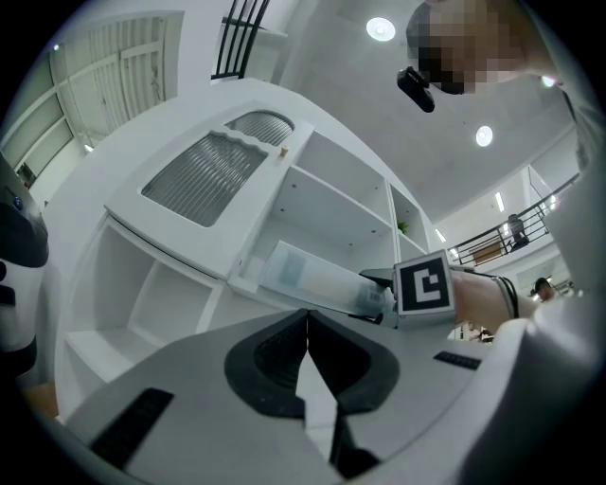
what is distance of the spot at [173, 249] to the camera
0.165 m.
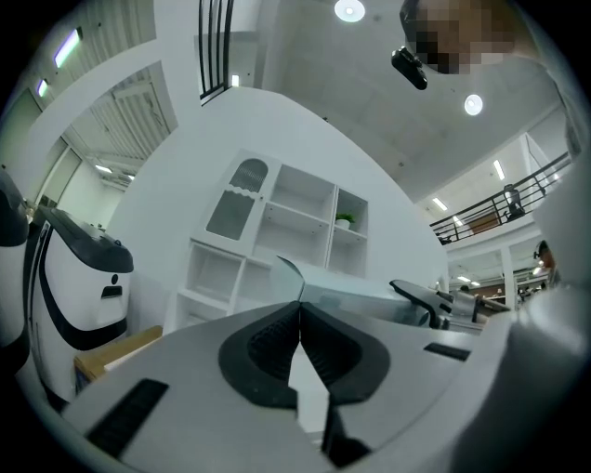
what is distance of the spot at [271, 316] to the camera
0.083 m.
